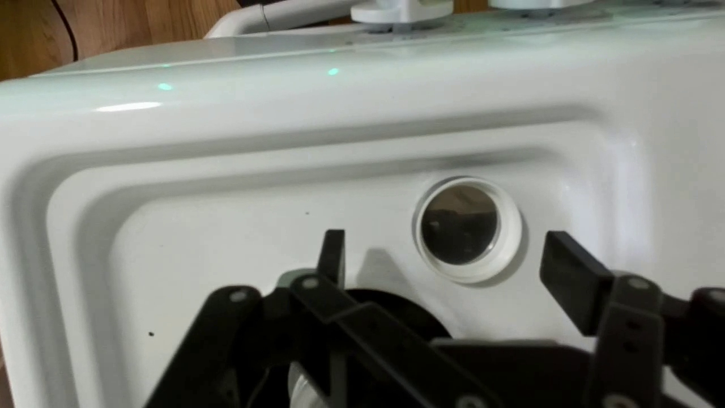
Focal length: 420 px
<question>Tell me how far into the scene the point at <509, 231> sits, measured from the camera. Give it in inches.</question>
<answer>7.1 in</answer>
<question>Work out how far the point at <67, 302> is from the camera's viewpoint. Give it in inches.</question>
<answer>6.7 in</answer>
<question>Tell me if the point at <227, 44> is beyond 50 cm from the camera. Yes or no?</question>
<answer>No</answer>
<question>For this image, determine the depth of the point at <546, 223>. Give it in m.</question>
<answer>0.180 m</answer>
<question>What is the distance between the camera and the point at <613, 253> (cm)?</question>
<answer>17.2 cm</answer>
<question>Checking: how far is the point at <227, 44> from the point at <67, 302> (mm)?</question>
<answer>145 mm</answer>
